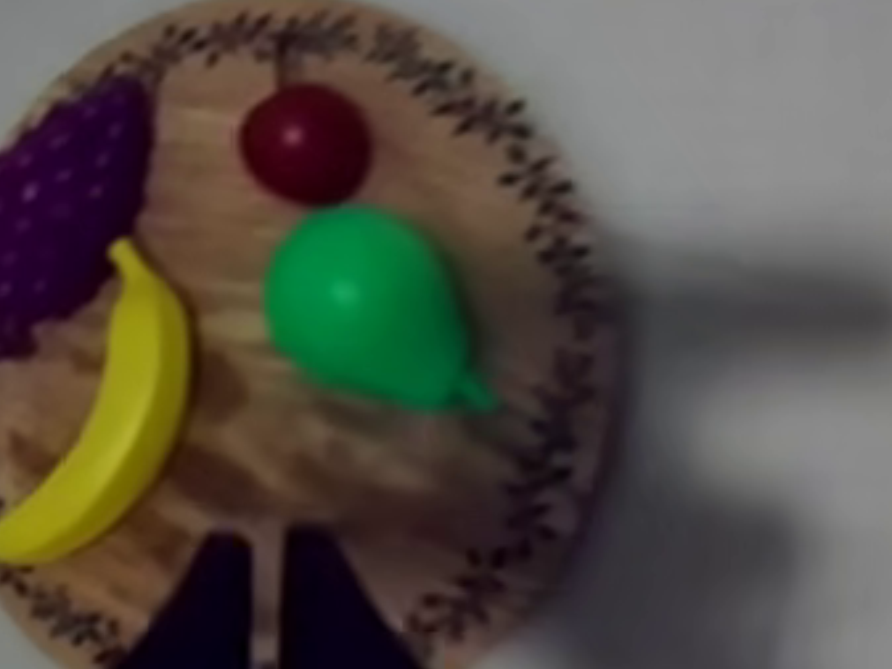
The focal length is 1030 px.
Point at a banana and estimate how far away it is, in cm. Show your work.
Location: (104, 413)
Opposite edges: (46, 562), (169, 287)
Apparent span = sqrt((169 - 46)^2 + (562 - 287)^2) = 301 px
Actual span: about 12.4 cm
Depth = focal length * actual span / apparent span = 1030 * 12.4 / 301 = 42.4 cm
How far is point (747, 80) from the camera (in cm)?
34.8
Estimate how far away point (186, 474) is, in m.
0.419
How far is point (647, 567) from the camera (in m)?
0.350
